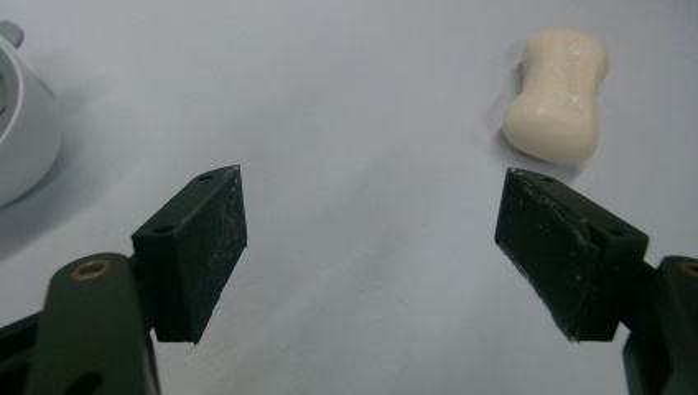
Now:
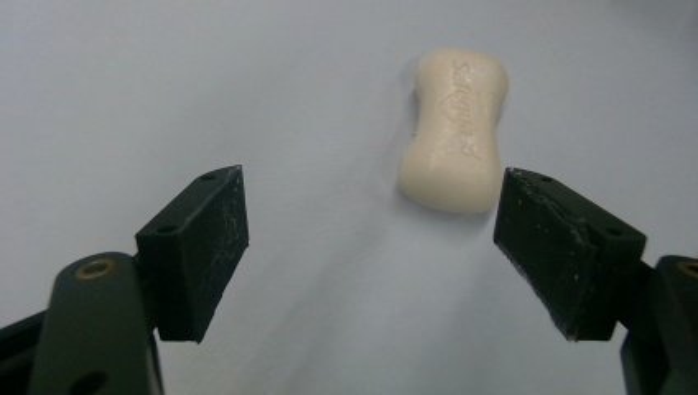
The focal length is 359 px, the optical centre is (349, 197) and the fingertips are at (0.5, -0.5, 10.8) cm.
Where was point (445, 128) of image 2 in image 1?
[554, 86]
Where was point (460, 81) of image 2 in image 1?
[569, 53]
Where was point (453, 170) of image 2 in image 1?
[558, 118]
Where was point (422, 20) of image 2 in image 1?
[530, 11]
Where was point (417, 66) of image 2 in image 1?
[527, 42]
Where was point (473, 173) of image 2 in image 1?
[576, 123]
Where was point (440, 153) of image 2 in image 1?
[548, 103]
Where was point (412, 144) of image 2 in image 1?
[519, 97]
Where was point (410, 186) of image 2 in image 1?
[514, 131]
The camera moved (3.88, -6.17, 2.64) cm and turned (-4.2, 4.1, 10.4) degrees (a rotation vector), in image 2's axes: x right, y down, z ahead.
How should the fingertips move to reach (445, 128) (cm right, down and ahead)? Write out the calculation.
In image 1: (554, 86)
Lens distortion: small
Corrected for the turn = (554, 86) rotated by (4.2, -4.1, -10.4) degrees = (501, 28)
Parallax in y = 28 - 128 = -100 px
Pixels from centre = 28 - 197 = -169 px
Depth = (focal length * move down - pixels from centre * move ahead) / parallax = (359 * (-6.17) - (-169) * 2.64) / (-100) = (-2215.03 - (-446.16)) / (-100) = -1768.87 / (-100) = 17.7 cm
Right of the camera = (x - centre x) * depth / focal length = (445 - 349) * 17.7 / 359 = 4.7 cm
Down from the camera = (y - centre y) * depth / focal length = (128 - 197) * 17.7 / 359 = -3.4 cm
From the fingertips = (right, down, depth) - fingertips = (4.7, -3.4, 17.7) - (0.5, -0.5, 10.8) = (4.2, -2.9, 6.9) cm
Is that point where the fingertips would close? no
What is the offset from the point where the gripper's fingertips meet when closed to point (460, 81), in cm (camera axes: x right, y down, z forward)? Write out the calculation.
In image 1: (569, 53)
Lens distortion: small
Corrected for the turn = (569, 53) rotated by (4.2, -4.1, -10.4) degrees = (511, -8)
Parallax in y = -8 - 81 = -89 px
Pixels from centre = -8 - 197 = -205 px
Depth = (focal length * move down - pixels from centre * move ahead) / parallax = (359 * (-6.17) - (-205) * 2.64) / (-89) = (-2215.03 - (-541.2)) / (-89) = -1673.83 / (-89) = 18.8 cm
Right of the camera = (x - centre x) * depth / focal length = (460 - 349) * 18.8 / 359 = 5.8 cm
Down from the camera = (y - centre y) * depth / focal length = (81 - 197) * 18.8 / 359 = -6.1 cm
From the fingertips = (right, down, depth) - fingertips = (5.8, -6.1, 18.8) - (0.5, -0.5, 10.8) = (5.3, -5.6, 8.0) cm
Is that point where the fingertips would close? no
